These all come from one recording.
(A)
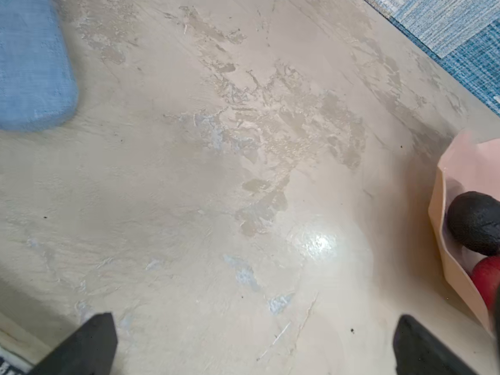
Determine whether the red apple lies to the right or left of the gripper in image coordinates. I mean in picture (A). right
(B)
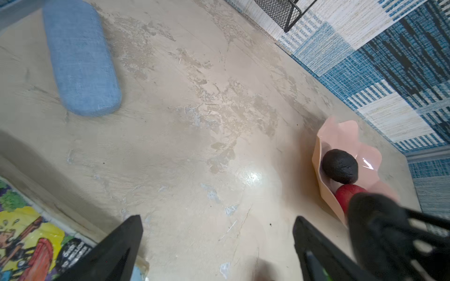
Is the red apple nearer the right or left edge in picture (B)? right
